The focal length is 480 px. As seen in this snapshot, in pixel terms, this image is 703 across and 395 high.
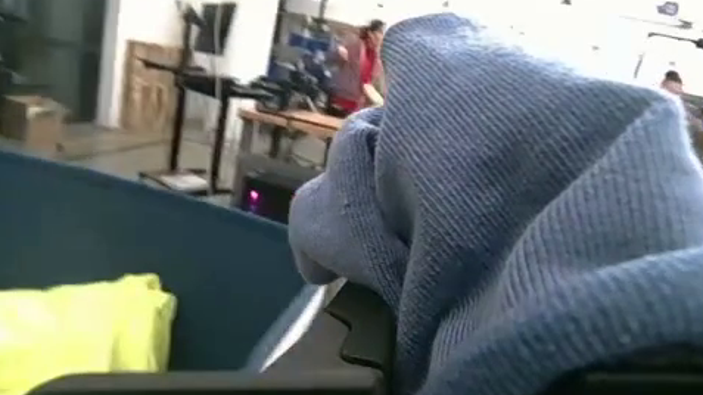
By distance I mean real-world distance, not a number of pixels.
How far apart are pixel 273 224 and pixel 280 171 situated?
230.2 cm

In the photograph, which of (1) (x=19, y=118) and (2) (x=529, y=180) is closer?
(2) (x=529, y=180)

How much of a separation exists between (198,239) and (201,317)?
54mm

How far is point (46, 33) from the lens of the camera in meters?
3.36

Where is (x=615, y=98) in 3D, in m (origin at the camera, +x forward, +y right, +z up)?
(0.070, 0.039, 0.015)

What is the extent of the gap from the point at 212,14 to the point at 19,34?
4.548 ft

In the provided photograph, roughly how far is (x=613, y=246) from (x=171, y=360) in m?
0.33

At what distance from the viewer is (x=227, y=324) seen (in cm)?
32.5

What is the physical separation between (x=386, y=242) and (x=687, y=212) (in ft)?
0.15

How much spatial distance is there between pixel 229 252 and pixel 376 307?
27.1 centimetres

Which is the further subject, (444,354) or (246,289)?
(246,289)

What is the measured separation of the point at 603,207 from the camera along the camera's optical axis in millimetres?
64

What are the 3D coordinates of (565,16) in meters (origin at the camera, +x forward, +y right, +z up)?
(3.759, 1.722, 1.456)

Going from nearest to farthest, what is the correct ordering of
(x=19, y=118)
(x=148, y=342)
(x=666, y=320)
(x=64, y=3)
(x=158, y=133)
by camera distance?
(x=666, y=320)
(x=148, y=342)
(x=19, y=118)
(x=64, y=3)
(x=158, y=133)

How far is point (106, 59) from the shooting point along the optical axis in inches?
152.59

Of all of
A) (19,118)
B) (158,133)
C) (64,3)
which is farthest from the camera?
(158,133)

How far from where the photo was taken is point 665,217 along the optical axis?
62 mm

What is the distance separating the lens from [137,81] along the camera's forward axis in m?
4.01

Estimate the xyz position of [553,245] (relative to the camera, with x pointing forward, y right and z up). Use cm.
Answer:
(6.5, 2.8, -0.7)

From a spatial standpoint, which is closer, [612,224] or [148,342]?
[612,224]

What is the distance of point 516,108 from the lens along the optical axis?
7.4cm

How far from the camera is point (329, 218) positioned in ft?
0.31

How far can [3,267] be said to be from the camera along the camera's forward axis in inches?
14.27
